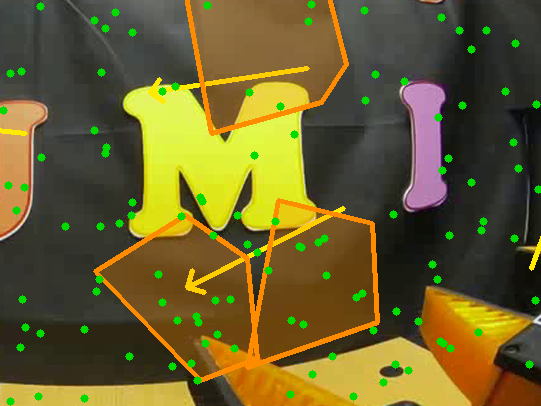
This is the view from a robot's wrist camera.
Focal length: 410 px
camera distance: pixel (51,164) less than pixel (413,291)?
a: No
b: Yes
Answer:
b
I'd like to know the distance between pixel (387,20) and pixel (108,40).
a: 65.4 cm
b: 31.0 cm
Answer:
a
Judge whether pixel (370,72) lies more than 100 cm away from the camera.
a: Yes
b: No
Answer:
b
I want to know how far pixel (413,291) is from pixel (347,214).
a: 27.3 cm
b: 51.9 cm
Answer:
a
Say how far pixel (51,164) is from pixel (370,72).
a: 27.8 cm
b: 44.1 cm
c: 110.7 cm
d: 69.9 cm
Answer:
d
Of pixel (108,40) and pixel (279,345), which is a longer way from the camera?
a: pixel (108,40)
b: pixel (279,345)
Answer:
b
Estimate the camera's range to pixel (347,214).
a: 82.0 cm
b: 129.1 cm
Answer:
a
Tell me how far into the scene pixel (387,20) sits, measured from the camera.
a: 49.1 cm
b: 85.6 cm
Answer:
b
